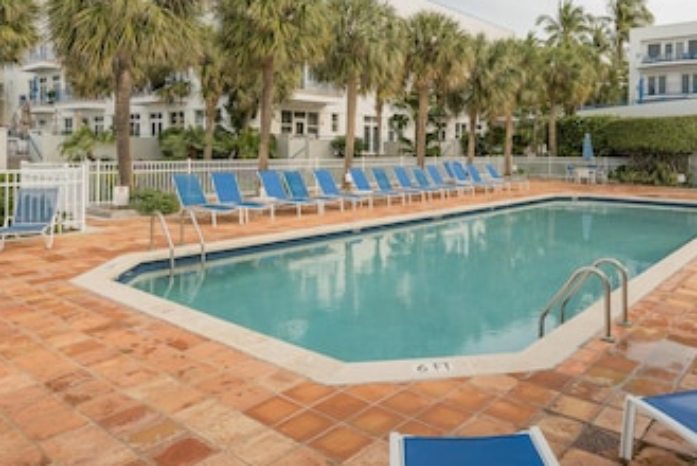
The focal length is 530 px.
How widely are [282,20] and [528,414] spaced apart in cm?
1296

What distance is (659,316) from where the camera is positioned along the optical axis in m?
5.11

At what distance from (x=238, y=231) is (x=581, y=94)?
59.2 feet

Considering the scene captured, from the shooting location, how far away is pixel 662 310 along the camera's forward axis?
5.29 meters

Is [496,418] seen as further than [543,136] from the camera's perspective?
No

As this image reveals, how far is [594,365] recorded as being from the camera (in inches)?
161

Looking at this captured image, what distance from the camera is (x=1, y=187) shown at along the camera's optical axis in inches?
398

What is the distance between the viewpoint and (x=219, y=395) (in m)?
4.01

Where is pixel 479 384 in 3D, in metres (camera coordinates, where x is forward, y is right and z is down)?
(3.90, 0.97, 1.05)

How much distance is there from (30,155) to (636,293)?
1279 inches

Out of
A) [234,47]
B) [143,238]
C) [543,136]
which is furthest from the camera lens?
[543,136]

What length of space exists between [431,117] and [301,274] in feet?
77.3

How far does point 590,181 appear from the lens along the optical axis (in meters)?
22.0

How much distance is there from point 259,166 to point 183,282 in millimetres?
7362

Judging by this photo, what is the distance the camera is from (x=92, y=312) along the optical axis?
5951mm

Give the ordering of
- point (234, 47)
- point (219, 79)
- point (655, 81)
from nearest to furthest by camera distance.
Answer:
point (234, 47) < point (219, 79) < point (655, 81)

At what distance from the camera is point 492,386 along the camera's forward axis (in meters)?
3.86

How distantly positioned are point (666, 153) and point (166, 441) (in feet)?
77.6

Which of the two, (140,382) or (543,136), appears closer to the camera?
(140,382)

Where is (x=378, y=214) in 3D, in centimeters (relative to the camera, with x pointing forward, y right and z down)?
(1329, 84, -54)

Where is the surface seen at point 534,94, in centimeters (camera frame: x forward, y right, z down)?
(2219, 844, -627)

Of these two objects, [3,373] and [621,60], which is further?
[621,60]

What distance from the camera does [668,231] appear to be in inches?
479
